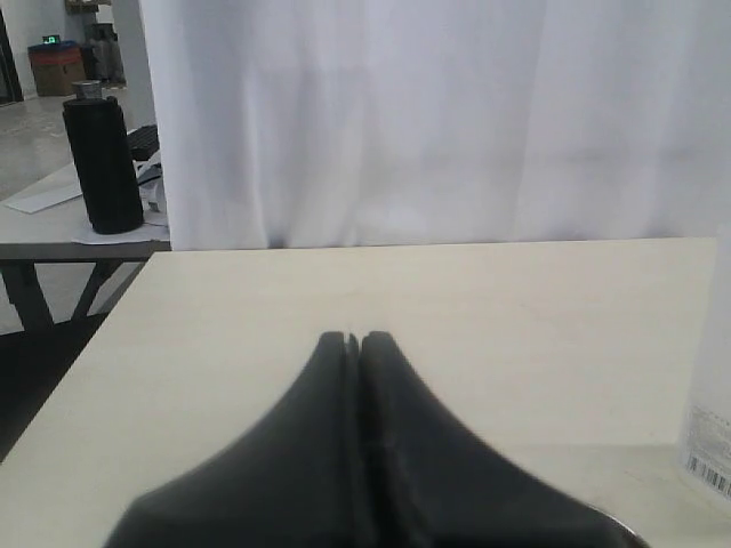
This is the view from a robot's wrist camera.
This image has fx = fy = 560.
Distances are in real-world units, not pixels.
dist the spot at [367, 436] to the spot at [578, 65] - 60 centimeters
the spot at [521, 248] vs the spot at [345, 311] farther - The spot at [521, 248]
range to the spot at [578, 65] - 60 centimeters
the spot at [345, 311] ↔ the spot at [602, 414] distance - 25 centimeters
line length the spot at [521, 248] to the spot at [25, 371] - 56 centimeters
